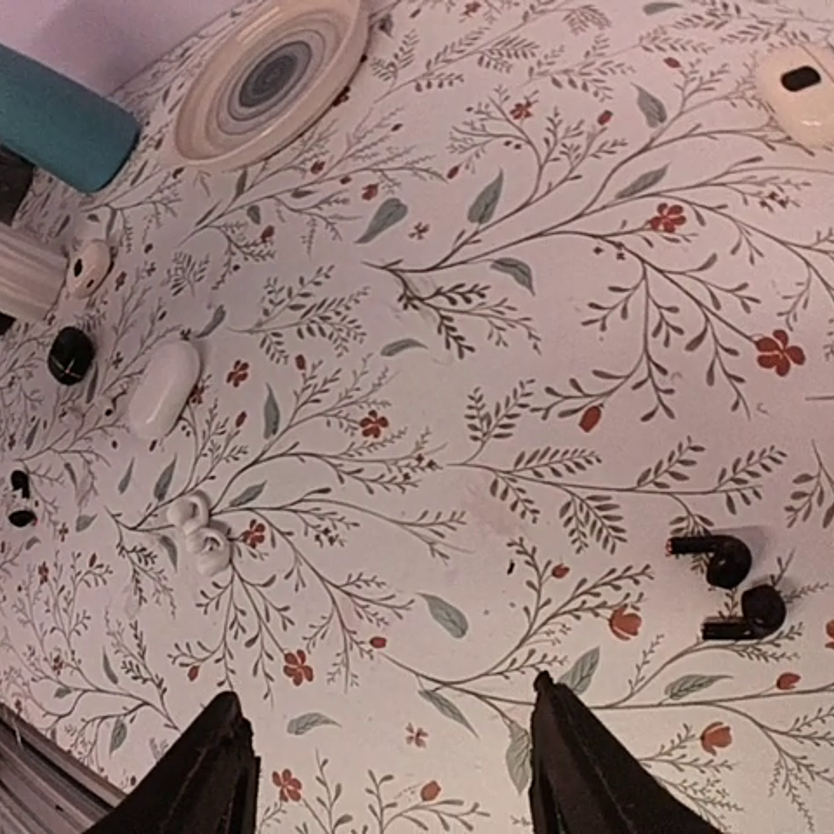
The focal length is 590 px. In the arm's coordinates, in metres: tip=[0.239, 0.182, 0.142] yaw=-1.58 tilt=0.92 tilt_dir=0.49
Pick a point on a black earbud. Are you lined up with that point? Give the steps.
Black earbud: at (730, 556)
Where the gripper would land, going straight down: (582, 650)
Offset right in the image ≈ 0.059 m
Offset up in the image ≈ 0.028 m
Image right, in the arm's axes = (cos(yaw), sin(yaw)) = (cos(-1.58), sin(-1.58)) = (-0.009, -1.000)
Image up, in the arm's axes = (-sin(yaw), cos(yaw)) = (1.000, -0.009)
Move = offset right · image right + offset up · image up = 0.059 · (-0.009, -1.000) + 0.028 · (1.000, -0.009) = (0.027, -0.059) m
Goal = tip + move = (0.239, 0.182) + (0.027, -0.059) = (0.266, 0.123) m
Length of the move = √(0.027² + (-0.059)²) = 0.065 m
Lined up (within 0.02 m)? 0.065 ≥ 0.02, so no
